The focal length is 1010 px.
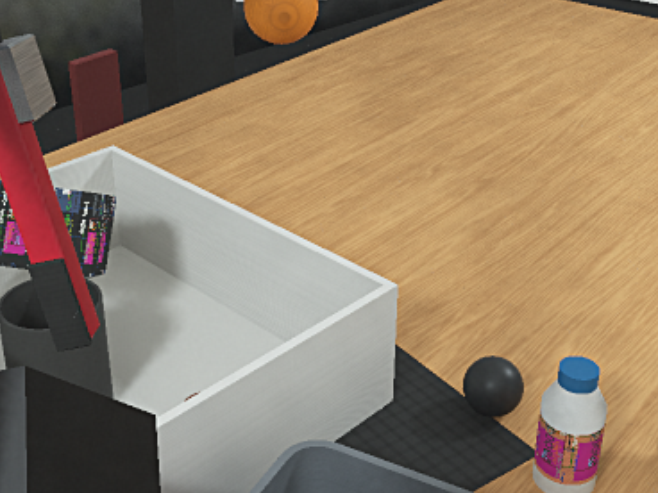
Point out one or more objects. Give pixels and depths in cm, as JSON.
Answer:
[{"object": "bottle", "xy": [571, 431], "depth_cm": 76.7}, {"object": "block", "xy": [40, 470], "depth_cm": 26.3}, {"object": "ball", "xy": [492, 386], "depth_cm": 85.3}]

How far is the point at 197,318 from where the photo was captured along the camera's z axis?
1.005m

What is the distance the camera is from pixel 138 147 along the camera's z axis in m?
1.365

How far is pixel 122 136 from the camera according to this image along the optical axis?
139.5 cm

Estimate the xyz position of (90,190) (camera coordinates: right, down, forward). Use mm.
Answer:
(-253, -60, 1070)

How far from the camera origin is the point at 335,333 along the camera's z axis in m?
0.800

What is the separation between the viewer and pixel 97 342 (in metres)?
0.839

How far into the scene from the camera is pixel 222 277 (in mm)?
1008

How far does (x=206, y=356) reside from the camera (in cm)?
95.2

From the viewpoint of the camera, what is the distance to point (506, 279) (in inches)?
42.49

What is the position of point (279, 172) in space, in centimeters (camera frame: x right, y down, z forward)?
(-6.4, -9.6, 130.1)
